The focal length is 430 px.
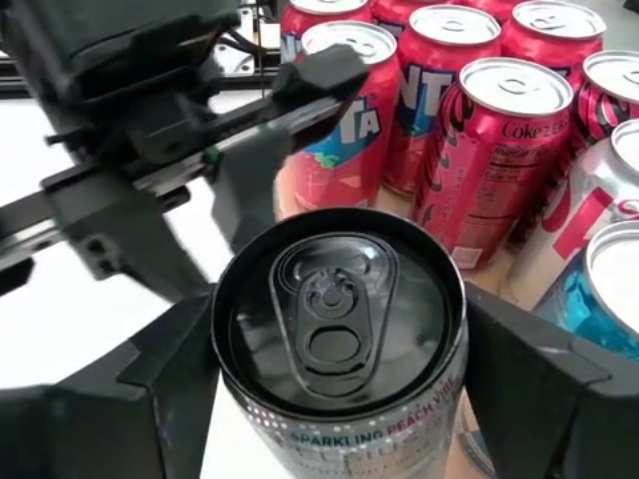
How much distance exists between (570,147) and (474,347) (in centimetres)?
18.9

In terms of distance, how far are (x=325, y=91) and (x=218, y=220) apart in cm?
6.7

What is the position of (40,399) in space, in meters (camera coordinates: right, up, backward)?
(-0.023, -0.013, -0.034)

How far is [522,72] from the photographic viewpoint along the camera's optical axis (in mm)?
229

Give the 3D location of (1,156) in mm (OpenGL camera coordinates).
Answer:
(-328, 86, -422)

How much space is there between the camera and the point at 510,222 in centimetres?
25.8

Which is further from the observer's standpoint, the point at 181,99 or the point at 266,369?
the point at 181,99

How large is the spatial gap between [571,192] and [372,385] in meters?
0.173

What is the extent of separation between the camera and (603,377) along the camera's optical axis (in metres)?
0.069

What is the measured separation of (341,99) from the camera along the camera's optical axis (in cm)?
18.3

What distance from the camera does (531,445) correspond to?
7.7cm

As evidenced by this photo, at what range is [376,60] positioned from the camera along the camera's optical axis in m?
0.234

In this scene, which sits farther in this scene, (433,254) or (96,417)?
(433,254)

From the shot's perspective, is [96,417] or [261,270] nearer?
[96,417]

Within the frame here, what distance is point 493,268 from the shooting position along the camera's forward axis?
29.1 cm

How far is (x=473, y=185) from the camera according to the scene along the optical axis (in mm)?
235

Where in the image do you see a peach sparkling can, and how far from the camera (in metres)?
(337,349), 0.087 metres

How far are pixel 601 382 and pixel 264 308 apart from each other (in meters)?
0.062
